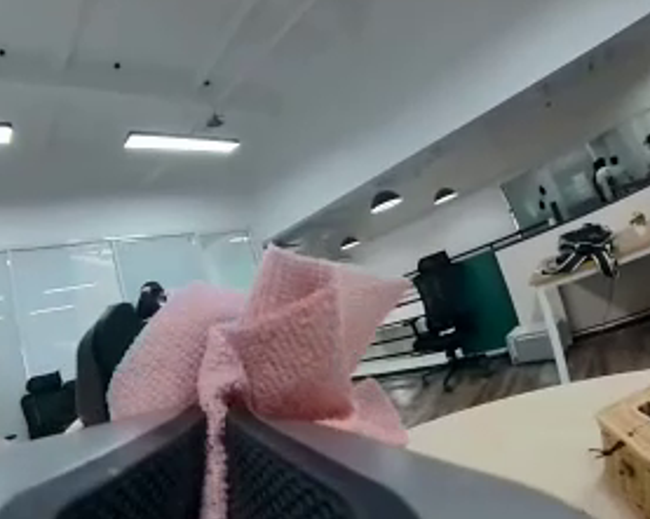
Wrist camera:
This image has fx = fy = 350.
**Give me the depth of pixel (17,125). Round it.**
approximately 8 ft

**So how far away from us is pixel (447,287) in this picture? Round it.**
approximately 11 ft

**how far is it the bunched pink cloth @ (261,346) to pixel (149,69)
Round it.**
approximately 12 ft

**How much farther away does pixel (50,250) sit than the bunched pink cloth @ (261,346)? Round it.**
approximately 9 ft

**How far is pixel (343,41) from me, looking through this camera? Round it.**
approximately 12 ft

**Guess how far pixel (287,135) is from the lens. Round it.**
approximately 15 ft

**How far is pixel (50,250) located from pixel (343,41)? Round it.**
approximately 13 ft

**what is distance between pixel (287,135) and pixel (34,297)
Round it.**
approximately 12 ft

